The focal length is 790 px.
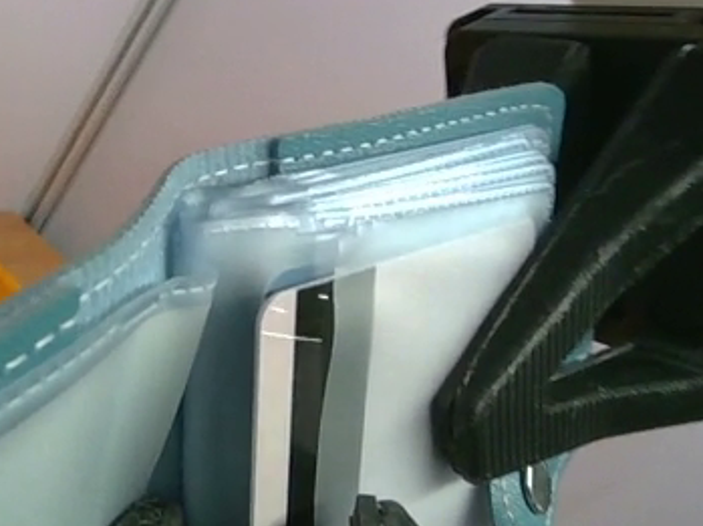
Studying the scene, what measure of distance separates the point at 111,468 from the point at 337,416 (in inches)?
1.06

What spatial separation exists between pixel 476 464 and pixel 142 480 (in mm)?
46

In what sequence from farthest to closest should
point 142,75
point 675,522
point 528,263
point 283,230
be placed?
point 142,75 > point 675,522 > point 528,263 > point 283,230

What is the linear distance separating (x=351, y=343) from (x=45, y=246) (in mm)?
904

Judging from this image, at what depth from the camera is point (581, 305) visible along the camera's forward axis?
110mm

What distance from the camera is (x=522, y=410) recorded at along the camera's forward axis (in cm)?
10.9

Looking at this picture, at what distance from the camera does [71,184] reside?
3.148ft

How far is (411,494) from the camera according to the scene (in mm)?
107

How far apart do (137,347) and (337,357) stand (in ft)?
0.080

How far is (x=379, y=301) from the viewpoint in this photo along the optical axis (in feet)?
0.312

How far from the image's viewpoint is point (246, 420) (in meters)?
0.084

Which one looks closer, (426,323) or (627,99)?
(426,323)

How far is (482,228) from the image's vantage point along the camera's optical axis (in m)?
0.108

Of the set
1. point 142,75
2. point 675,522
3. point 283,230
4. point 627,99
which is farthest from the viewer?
point 142,75

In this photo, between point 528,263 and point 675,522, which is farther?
point 675,522

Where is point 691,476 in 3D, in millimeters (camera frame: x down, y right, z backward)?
(201, 317, -776)

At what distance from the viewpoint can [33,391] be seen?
2.73 inches

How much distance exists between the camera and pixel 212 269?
0.267ft

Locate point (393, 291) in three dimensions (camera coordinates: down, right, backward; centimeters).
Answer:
(0.3, 0.5, -9.7)

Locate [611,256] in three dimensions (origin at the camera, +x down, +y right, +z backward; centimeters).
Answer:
(-0.1, 3.5, -11.2)

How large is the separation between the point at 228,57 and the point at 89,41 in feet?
0.521

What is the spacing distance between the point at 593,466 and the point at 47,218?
694 millimetres

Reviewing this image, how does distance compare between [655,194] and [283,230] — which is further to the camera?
[655,194]
